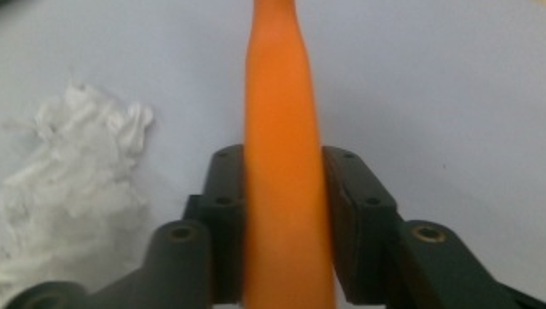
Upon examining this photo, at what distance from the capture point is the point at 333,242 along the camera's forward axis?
86 millimetres

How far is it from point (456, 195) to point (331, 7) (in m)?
0.13

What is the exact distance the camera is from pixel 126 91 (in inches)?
7.86

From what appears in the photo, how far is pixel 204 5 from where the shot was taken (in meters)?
0.23

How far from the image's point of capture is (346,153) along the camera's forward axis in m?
0.10

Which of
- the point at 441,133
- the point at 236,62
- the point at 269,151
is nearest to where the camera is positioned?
the point at 269,151

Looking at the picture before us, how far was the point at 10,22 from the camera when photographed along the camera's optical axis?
228mm

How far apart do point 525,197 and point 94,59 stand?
0.23 meters

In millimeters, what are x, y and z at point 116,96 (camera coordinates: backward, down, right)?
(-198, -32, -87)

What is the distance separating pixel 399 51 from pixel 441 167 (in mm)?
73

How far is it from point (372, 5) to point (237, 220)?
197 millimetres

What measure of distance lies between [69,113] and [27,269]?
0.273 feet

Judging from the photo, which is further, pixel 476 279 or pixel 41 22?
pixel 41 22

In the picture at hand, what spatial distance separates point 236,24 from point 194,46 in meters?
0.03

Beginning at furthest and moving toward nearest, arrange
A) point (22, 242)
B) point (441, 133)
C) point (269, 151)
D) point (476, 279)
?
point (441, 133) → point (22, 242) → point (269, 151) → point (476, 279)

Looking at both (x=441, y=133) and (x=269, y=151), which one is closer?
(x=269, y=151)

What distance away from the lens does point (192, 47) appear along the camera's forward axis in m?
0.21

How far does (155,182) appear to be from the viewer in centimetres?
17.4

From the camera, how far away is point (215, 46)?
0.702ft

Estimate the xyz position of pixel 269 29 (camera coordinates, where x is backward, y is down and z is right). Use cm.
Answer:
(-9.5, -3.2, -0.1)

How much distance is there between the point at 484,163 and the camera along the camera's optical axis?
0.18m

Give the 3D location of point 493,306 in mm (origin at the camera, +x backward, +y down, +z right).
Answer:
(-52, 21, 30)

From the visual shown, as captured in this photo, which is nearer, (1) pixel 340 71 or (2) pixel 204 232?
(2) pixel 204 232
